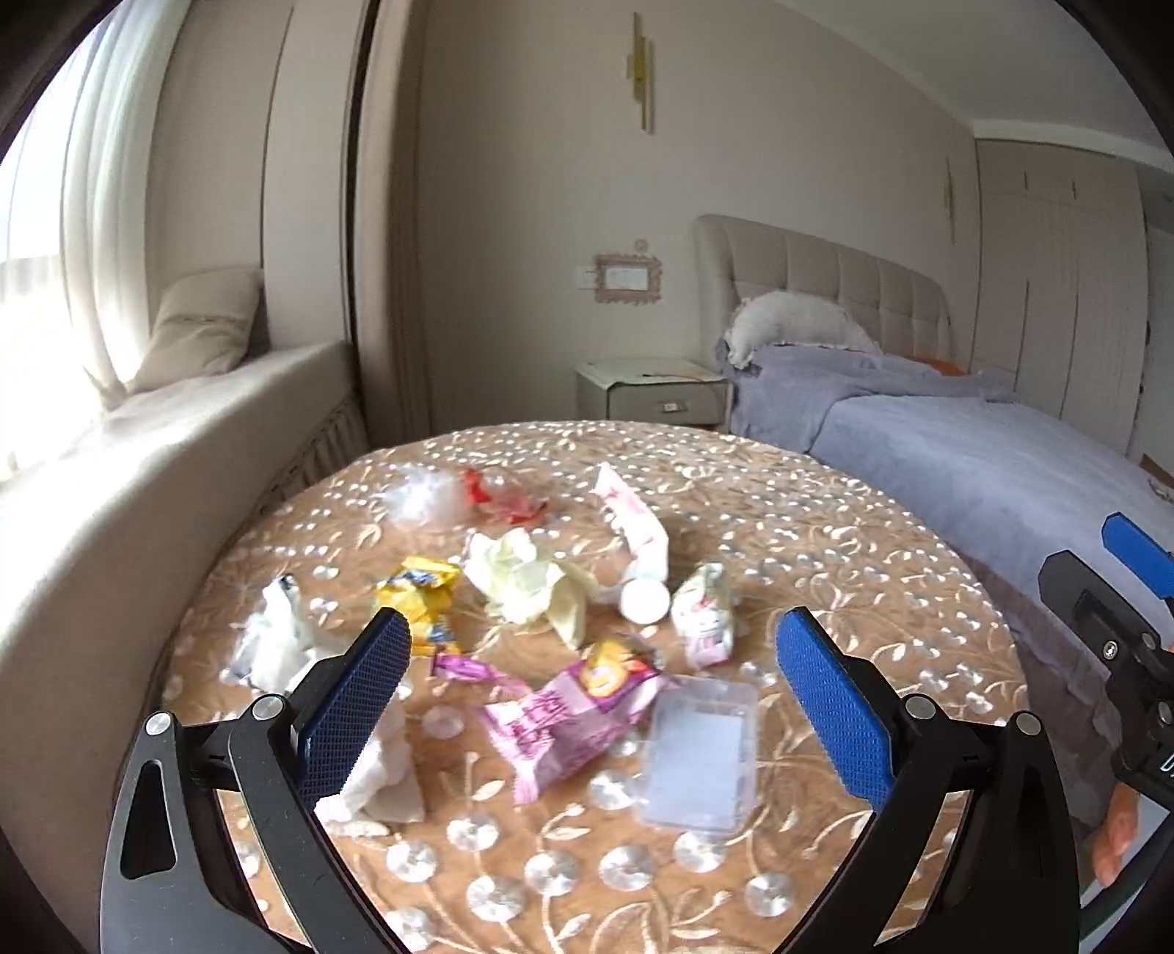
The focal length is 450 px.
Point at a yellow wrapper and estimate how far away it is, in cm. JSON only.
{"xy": [420, 596], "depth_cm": 27.5}
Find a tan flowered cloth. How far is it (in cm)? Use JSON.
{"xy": [843, 557], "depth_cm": 38.1}
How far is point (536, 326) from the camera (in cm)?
160.4
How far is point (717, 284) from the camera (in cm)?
157.1
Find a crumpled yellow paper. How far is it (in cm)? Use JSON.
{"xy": [524, 579], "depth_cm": 25.4}
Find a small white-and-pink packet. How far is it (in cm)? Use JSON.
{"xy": [703, 612], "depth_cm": 26.4}
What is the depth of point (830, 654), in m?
0.08
